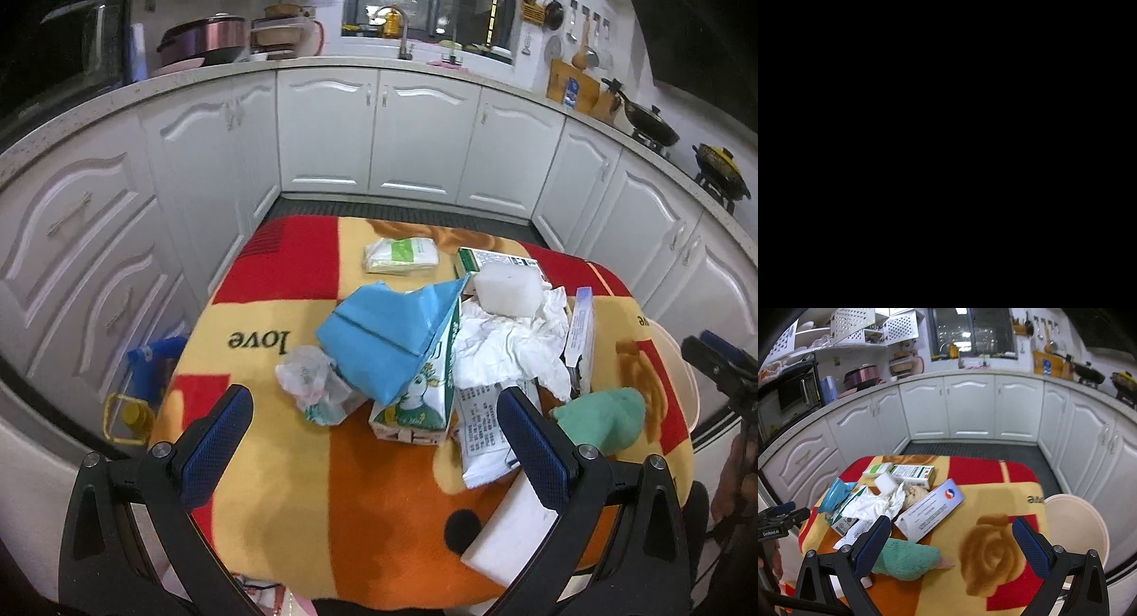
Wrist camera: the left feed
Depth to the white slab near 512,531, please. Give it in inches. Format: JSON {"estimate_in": 4.8}
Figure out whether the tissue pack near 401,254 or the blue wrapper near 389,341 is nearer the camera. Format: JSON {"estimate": "blue wrapper"}
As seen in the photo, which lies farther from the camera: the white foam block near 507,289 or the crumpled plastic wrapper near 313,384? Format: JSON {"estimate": "white foam block"}
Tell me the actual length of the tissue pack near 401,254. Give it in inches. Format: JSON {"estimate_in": 3.1}
